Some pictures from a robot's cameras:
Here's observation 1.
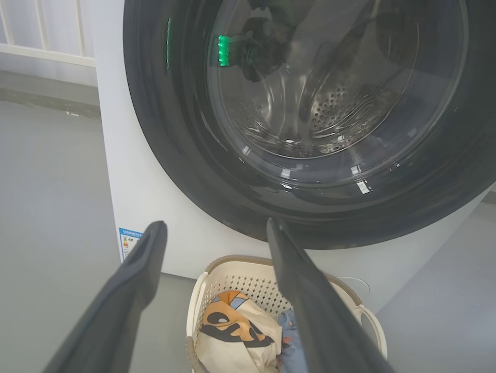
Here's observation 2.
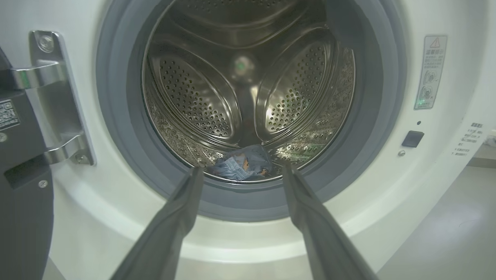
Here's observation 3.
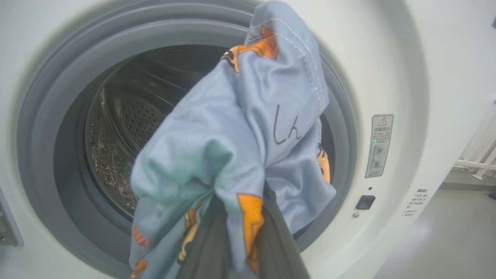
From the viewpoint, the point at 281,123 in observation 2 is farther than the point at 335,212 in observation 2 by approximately 0.313 m.
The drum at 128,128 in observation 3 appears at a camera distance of 0.498 m.
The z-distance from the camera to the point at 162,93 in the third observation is 0.471 m.
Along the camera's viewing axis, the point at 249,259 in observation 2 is 0.325 m out.
